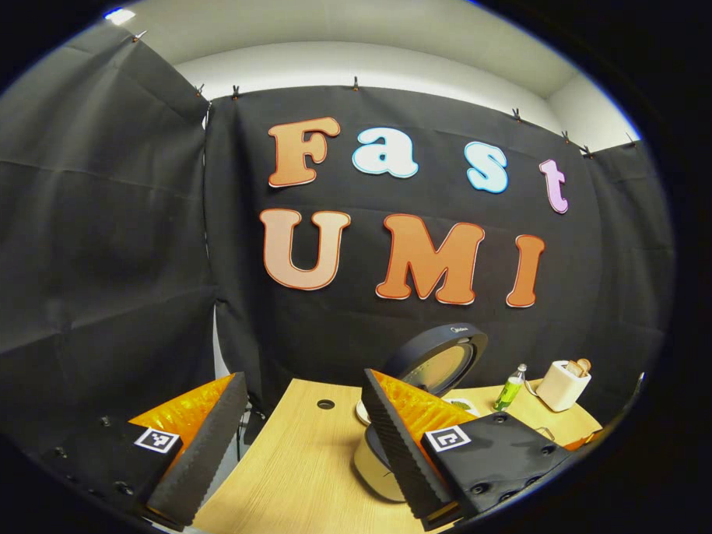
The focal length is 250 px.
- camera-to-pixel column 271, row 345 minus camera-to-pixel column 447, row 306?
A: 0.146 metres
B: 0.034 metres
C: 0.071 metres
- A: 0.146 metres
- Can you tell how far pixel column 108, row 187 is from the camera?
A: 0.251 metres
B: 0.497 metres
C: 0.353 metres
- C: 0.353 metres
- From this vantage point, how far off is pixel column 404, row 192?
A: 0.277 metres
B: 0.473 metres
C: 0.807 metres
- C: 0.807 metres
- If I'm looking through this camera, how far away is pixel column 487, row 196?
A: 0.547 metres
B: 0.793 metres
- B: 0.793 metres
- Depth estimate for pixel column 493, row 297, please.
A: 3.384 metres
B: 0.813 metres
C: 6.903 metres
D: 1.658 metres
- B: 0.813 metres
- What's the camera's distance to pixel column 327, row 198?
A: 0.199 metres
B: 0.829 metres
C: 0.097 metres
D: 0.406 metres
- B: 0.829 metres
